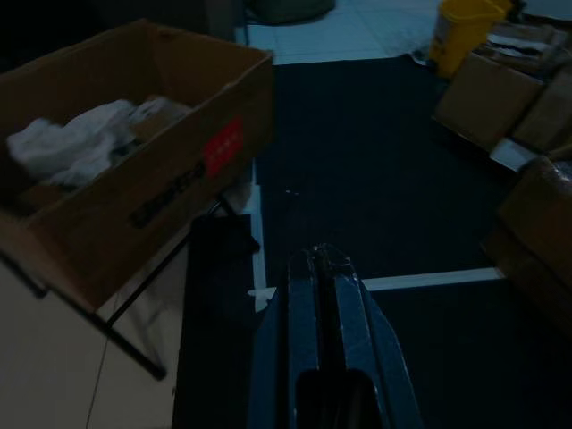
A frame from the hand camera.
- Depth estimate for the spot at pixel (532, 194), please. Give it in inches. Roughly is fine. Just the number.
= 32
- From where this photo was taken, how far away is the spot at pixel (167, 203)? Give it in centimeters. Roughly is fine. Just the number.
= 53
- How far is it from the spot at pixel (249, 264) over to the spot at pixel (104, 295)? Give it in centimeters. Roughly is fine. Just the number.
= 56
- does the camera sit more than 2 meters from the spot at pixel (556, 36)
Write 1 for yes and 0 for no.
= 0
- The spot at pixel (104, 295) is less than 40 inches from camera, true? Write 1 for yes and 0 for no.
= 1
